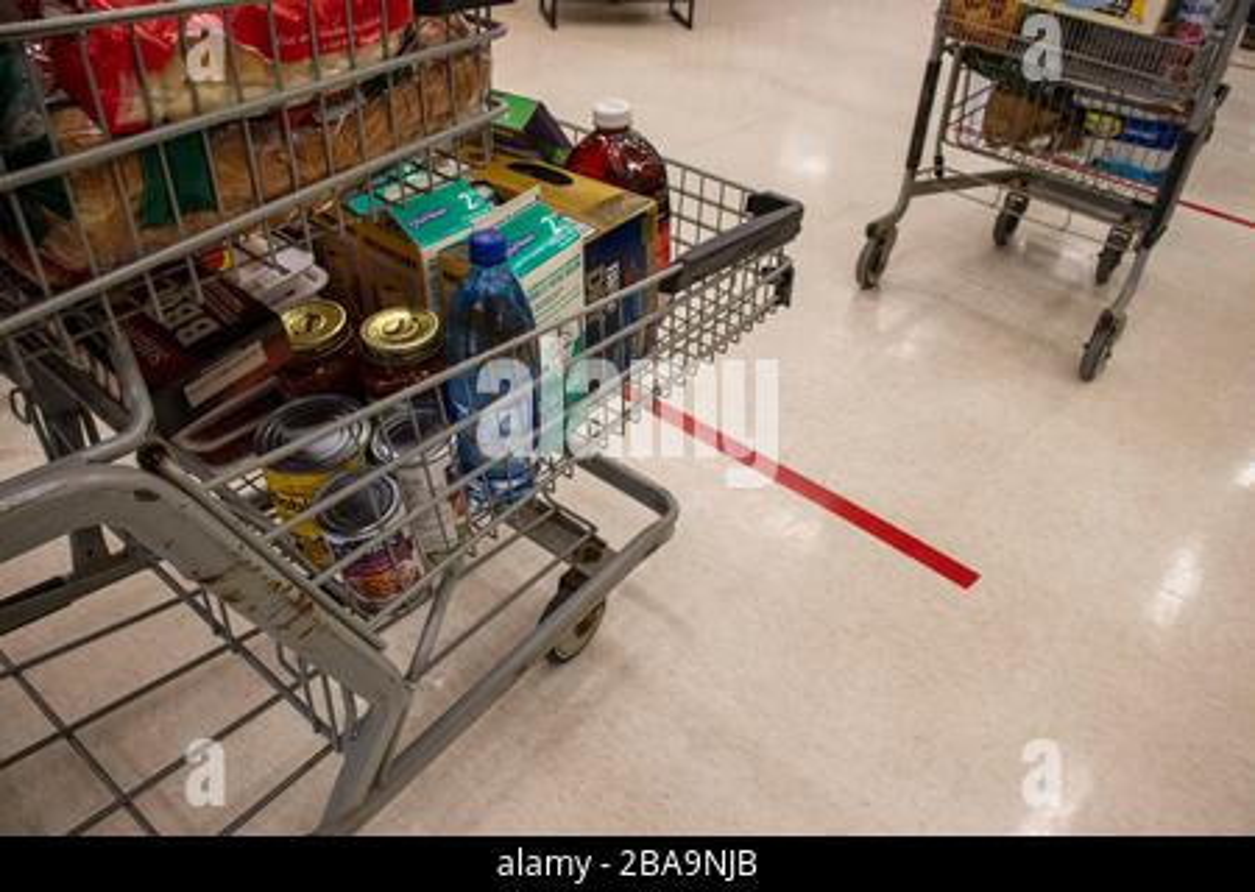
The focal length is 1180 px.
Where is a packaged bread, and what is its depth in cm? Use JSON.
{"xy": [235, 160], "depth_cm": 83.7}
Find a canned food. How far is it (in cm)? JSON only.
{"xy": [310, 461], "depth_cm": 98.7}
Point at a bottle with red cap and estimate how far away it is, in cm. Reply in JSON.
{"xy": [626, 165], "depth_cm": 117.8}
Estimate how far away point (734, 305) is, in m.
1.147
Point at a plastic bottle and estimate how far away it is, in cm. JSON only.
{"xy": [492, 380], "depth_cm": 99.2}
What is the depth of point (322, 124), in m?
0.848
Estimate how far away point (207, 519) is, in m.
0.819
